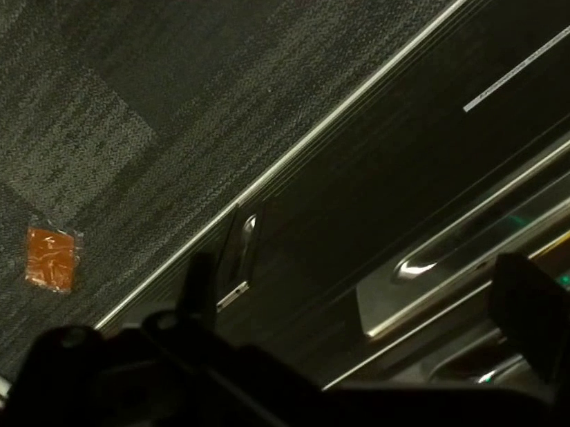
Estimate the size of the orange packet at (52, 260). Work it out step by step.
Physical size ≈ 11.4 cm
Edge pixels: (26, 256), (76, 264)
Size in pixels = √((76 - 26)² + (264 - 256)²) = 51 px
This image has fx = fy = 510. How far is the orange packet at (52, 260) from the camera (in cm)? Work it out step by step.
Depth = focal length × physical size / size in pixels = 510 × 11.4 / 51 = 114.0 cm
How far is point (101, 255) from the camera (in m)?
1.14
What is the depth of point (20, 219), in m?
1.11
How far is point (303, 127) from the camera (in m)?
0.98
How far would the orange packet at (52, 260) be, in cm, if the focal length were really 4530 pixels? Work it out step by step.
Depth = focal length × physical size / size in pixels = 4530 × 11.4 / 51 = 1012.6 cm
